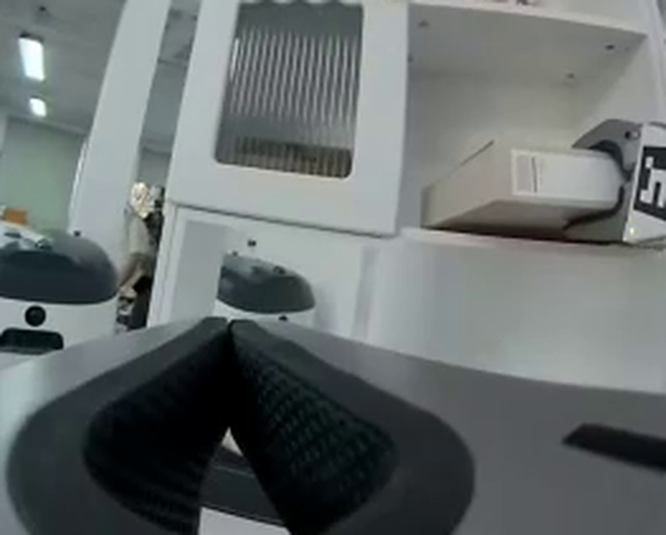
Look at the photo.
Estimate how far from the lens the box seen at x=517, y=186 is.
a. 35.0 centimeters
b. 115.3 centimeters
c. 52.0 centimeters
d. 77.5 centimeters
a. 35.0 centimeters
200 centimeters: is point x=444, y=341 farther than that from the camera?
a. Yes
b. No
b. No
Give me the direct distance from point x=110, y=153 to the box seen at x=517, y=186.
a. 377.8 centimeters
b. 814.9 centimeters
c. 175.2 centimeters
c. 175.2 centimeters
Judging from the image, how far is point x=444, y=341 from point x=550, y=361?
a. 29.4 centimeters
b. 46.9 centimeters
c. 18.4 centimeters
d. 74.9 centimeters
a. 29.4 centimeters
